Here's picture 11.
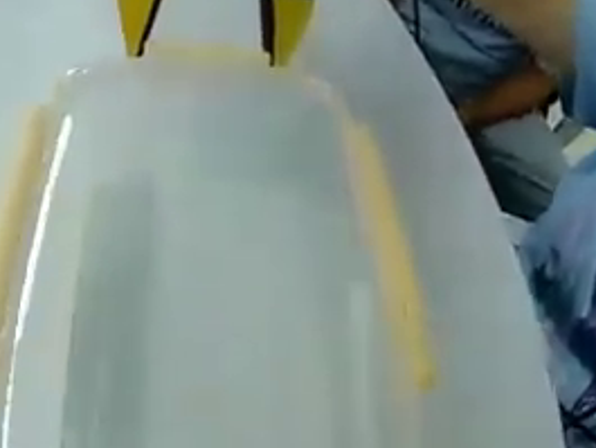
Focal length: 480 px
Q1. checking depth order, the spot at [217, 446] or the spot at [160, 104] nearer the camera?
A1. The spot at [217, 446]

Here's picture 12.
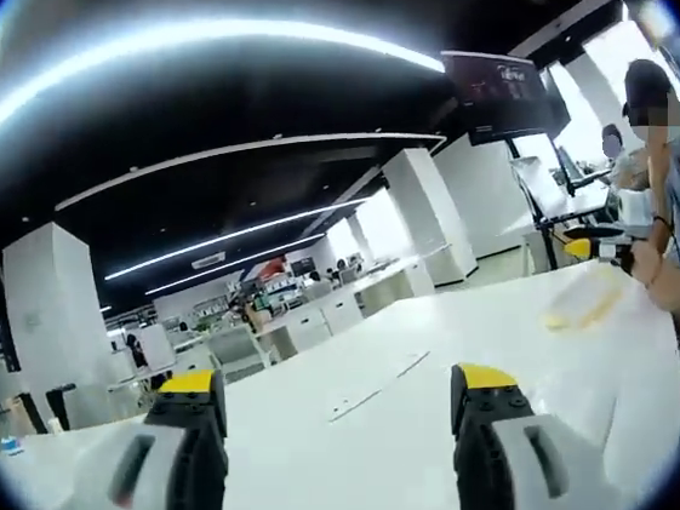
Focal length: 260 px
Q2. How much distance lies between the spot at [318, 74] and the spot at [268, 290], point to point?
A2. ~413.2 centimetres

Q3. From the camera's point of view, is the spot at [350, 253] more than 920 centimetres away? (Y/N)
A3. N

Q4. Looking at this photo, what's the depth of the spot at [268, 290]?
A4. ~511.8 centimetres

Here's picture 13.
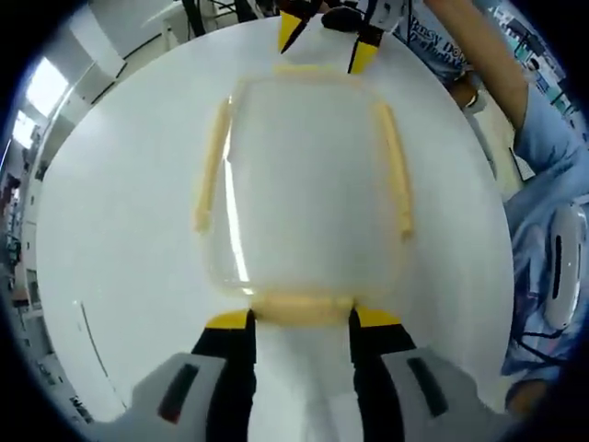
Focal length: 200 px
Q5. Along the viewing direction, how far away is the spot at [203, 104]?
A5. ~15.3 centimetres

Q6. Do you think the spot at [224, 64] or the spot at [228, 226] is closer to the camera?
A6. The spot at [228, 226]

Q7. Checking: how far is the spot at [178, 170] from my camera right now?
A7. ~13.8 centimetres

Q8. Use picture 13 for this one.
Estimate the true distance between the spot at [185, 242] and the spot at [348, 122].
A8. ~16.0 centimetres

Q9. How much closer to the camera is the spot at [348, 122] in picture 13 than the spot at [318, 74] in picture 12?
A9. 201.6 centimetres

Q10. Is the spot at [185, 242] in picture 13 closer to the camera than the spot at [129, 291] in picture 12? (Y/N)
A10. Y

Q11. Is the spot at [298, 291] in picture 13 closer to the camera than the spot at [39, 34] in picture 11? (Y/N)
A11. Y

